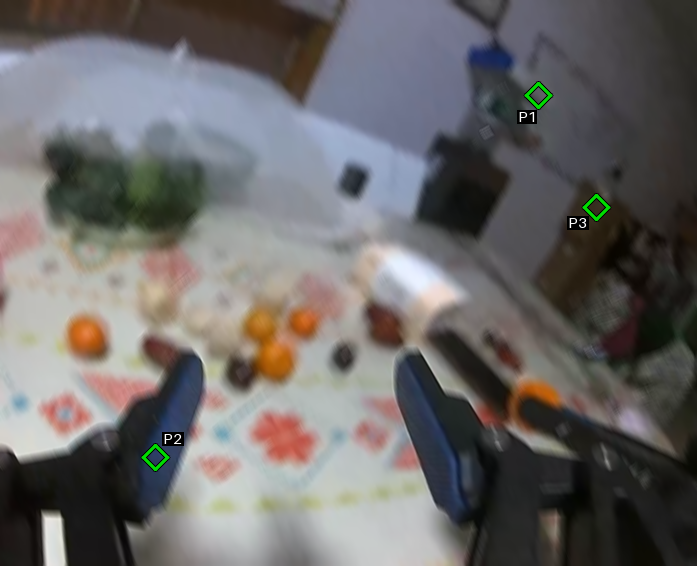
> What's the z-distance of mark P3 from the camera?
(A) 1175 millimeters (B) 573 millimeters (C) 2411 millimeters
C
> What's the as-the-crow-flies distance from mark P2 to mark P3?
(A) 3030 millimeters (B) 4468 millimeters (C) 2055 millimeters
A
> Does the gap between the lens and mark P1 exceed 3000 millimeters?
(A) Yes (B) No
B
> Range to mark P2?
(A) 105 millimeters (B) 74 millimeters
B
